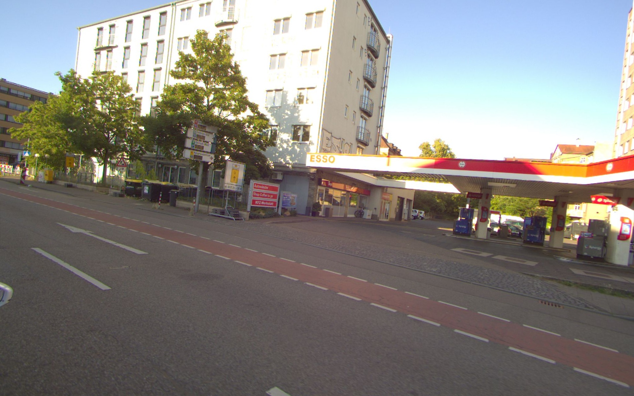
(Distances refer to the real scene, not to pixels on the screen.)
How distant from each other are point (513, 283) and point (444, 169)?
32.9ft

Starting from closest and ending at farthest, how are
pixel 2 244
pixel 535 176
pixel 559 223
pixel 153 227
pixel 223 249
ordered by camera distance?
pixel 2 244 < pixel 223 249 < pixel 153 227 < pixel 535 176 < pixel 559 223

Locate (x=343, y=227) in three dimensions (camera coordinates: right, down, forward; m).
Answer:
(1.62, 1.25, 20.81)

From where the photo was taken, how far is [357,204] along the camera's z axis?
31865mm

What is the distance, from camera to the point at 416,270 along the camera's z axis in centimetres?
1013

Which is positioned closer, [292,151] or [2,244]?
[2,244]

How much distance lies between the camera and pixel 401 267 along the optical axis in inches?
406

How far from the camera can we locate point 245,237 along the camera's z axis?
40.8 ft

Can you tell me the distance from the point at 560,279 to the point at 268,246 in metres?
9.01

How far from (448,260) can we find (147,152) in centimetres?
3191

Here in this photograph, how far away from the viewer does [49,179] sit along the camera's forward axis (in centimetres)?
3071

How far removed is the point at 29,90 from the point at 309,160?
87.4 metres

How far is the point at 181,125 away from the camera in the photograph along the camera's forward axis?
1786 centimetres

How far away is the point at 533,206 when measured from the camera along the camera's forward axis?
7692 centimetres

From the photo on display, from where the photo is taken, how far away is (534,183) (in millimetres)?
17442

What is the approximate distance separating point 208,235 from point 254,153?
11.3m

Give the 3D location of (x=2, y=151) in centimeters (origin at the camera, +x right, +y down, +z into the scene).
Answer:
(-6997, -1167, 7205)

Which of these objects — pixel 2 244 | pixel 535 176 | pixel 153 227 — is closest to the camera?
pixel 2 244

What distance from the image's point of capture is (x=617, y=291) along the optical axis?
891 cm

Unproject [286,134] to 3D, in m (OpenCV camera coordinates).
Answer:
(-2.48, -5.40, 25.37)

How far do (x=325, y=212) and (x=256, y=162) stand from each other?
727 centimetres

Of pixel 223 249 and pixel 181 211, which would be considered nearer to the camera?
pixel 223 249

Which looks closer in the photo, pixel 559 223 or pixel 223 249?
pixel 223 249
